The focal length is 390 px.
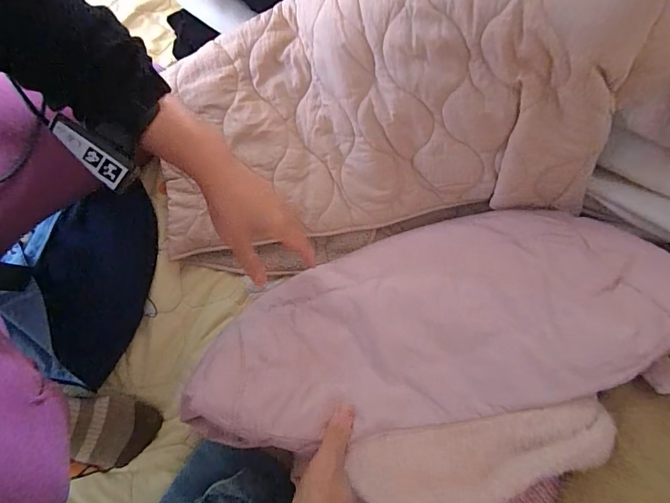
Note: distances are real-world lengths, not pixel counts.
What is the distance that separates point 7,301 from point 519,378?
2.050 feet

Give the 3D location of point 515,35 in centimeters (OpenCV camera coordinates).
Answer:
(14.4, -17.3, 32.7)

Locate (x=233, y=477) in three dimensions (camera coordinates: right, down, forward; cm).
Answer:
(-12.6, 27.9, 47.1)

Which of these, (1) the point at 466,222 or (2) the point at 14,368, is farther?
(1) the point at 466,222

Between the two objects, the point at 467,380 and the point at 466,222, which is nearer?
the point at 467,380

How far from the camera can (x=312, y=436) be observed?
35.1cm

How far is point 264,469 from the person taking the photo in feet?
1.573

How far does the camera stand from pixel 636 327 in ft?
1.137

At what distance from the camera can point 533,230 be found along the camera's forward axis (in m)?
0.447

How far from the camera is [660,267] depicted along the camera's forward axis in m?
0.379

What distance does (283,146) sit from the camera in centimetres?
49.6

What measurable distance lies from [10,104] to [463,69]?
47.7 centimetres

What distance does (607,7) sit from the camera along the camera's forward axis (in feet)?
0.932

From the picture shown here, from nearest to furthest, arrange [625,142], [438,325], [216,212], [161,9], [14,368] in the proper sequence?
[14,368] < [216,212] < [438,325] < [625,142] < [161,9]

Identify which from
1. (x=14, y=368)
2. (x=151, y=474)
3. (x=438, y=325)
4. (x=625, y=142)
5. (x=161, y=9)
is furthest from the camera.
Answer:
(x=161, y=9)

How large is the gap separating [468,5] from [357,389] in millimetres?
353

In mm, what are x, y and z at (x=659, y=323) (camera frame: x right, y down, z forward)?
(269, 60, 343)

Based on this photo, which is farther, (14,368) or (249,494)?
(249,494)

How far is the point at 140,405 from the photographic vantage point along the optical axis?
0.533 meters

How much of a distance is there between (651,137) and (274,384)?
461mm

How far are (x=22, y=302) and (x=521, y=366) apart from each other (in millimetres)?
617

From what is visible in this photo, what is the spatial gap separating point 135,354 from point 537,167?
1.837 feet

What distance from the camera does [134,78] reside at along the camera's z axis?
0.985 ft
